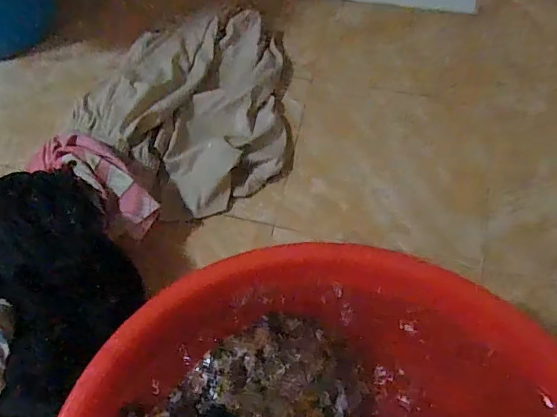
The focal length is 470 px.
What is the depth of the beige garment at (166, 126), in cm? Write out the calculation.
Endpoints: (274, 37), (139, 179)
Actual size ≈ 32.3 cm
Size in the image = √((274 - 139)² + (179 - 37)²) = 196 px
Distance from the camera = focal length · actual size / size in the image = 470 · 32.3 / 196 = 77.5 cm
